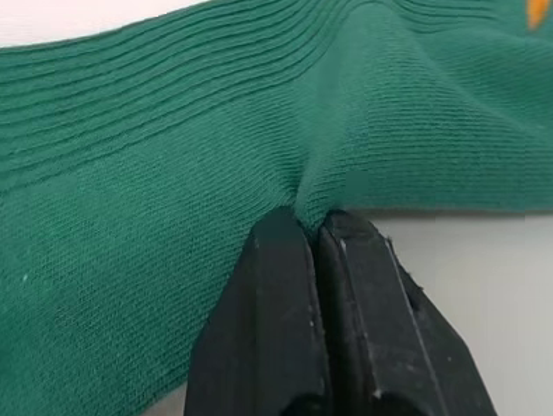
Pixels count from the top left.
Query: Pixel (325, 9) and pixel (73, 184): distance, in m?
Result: 0.07
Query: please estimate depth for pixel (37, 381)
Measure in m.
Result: 0.08
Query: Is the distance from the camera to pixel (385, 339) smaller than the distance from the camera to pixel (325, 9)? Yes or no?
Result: Yes.
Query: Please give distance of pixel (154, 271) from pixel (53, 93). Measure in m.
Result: 0.05
